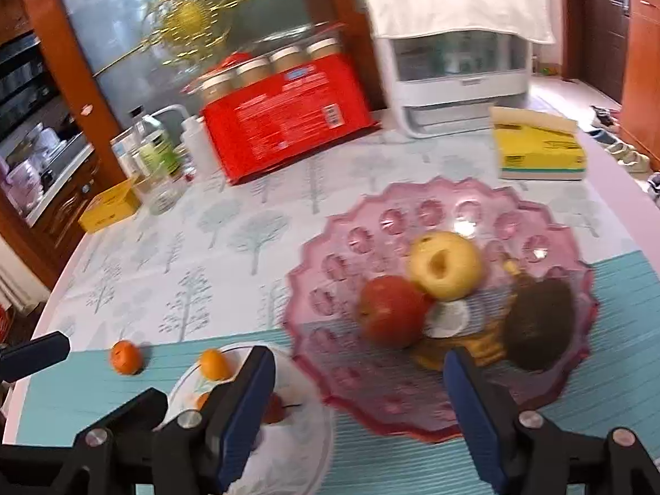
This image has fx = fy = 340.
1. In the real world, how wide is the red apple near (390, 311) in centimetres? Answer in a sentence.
I'd say 6.0 cm.
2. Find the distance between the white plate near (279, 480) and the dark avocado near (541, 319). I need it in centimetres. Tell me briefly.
Looks like 25.2 cm.
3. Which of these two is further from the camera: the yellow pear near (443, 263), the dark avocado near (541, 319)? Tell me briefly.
The yellow pear, by depth.
